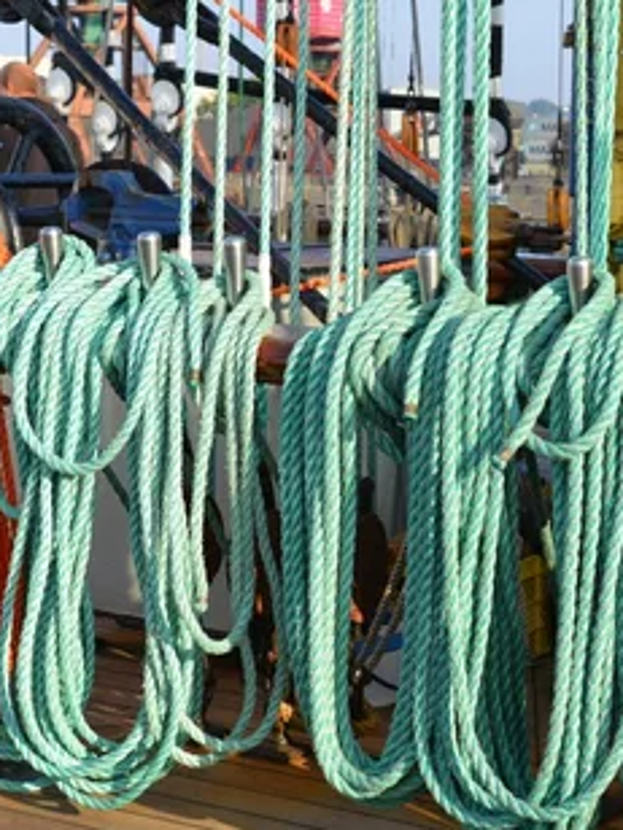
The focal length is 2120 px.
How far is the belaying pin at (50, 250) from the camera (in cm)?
327.1
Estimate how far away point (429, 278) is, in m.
2.924
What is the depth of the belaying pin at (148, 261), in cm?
318.4
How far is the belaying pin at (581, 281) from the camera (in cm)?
275.8
